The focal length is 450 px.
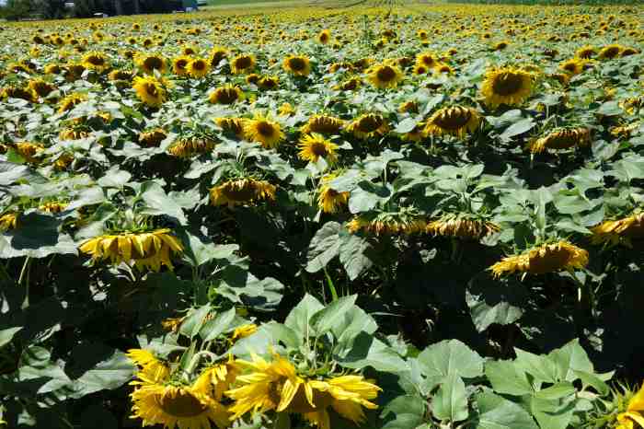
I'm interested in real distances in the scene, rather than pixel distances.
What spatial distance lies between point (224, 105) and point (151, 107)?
81 centimetres

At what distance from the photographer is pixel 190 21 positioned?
58.3ft

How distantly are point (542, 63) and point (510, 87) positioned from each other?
1765mm

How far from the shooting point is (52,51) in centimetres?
712

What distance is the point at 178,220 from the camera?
4.92ft

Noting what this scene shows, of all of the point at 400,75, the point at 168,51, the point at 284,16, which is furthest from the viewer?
the point at 284,16

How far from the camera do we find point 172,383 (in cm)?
92

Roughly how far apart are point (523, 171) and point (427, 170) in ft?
3.09

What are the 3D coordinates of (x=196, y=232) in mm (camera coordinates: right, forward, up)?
(-488, 1750, -70)

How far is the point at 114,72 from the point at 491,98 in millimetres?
3653

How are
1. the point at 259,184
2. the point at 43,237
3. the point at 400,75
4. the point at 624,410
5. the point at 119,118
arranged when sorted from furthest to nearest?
the point at 400,75
the point at 119,118
the point at 259,184
the point at 43,237
the point at 624,410

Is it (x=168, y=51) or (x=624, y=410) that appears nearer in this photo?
(x=624, y=410)

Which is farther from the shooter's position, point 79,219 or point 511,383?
point 79,219

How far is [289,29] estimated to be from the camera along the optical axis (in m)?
11.2

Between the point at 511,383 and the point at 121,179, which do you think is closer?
the point at 511,383

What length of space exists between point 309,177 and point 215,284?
0.98 m

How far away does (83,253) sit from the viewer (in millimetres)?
1643

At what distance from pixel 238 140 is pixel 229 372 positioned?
1.67m

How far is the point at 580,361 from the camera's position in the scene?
37.5 inches

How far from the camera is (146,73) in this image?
185 inches

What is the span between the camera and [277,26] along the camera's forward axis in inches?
512

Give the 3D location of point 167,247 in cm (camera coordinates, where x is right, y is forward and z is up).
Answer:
(-47, 136, -10)

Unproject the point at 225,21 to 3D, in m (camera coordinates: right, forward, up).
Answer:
(-3.33, 15.57, 6.67)
